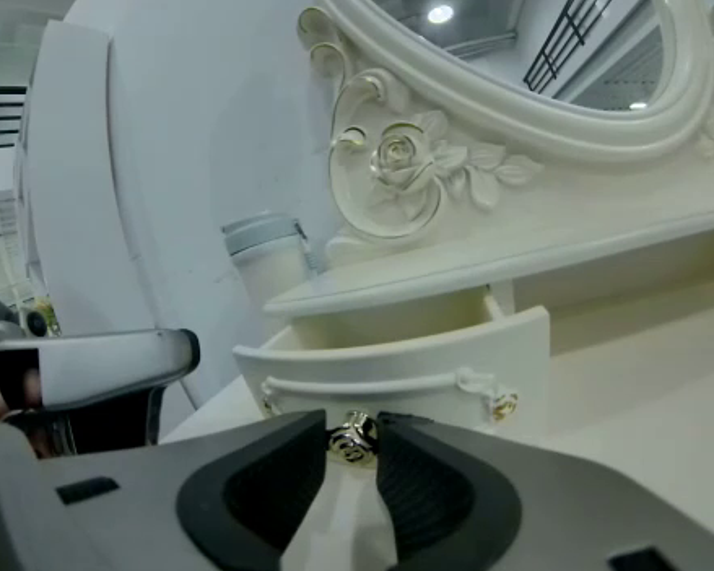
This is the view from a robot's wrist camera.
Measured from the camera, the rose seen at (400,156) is 22.0 cm away.
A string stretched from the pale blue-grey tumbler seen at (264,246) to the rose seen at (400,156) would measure 16.9 cm.
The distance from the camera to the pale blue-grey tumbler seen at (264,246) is 25.7 cm.
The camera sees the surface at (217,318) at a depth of 47.5 cm.
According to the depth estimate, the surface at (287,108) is 31.6 cm from the camera.
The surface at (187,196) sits 41.9 cm from the camera.
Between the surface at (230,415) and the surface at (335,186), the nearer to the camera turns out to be the surface at (230,415).
